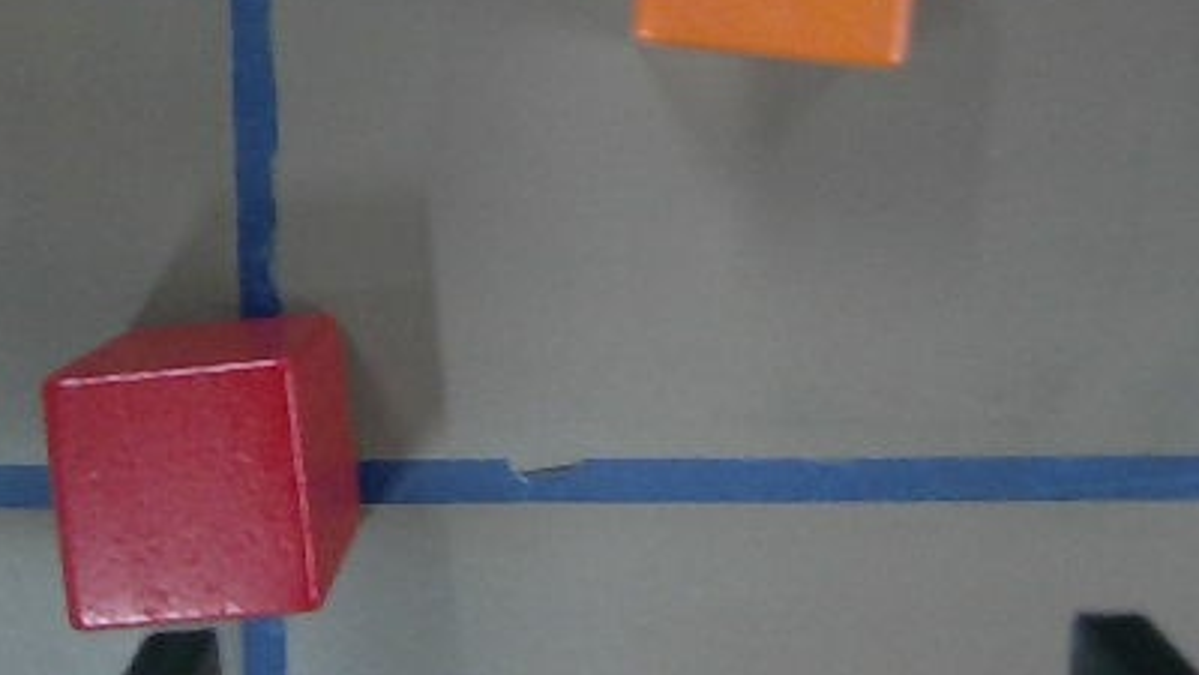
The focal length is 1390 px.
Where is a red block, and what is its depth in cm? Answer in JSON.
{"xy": [205, 463], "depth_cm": 26.4}
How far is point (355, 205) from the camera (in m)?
0.307
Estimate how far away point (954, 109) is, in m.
0.300
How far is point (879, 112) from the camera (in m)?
0.301
